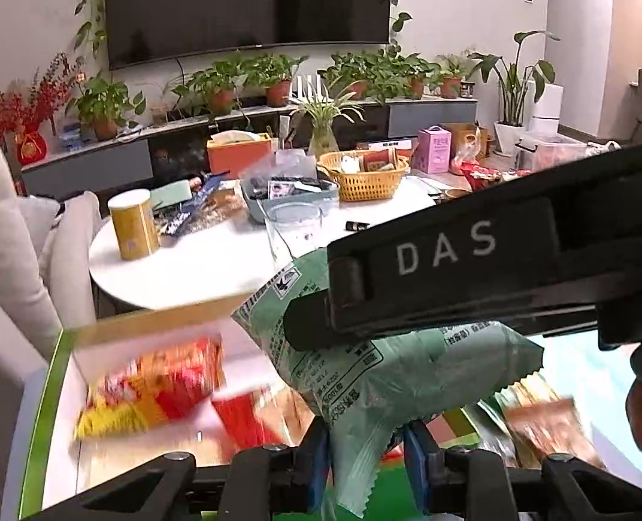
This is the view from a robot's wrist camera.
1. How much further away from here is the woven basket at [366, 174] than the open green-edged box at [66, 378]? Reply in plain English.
Just about 0.632 m.
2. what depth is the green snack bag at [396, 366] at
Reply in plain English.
0.126 m, roughly.
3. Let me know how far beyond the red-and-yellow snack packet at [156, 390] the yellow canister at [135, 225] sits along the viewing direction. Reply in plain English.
0.486 m, approximately.
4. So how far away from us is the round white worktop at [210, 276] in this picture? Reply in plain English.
The depth is 0.742 m.
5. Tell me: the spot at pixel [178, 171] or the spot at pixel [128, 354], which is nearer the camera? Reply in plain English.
The spot at pixel [128, 354] is nearer.
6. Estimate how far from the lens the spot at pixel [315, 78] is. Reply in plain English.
Its depth is about 2.457 m.
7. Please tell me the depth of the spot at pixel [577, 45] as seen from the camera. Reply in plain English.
It's roughly 3.162 m from the lens.
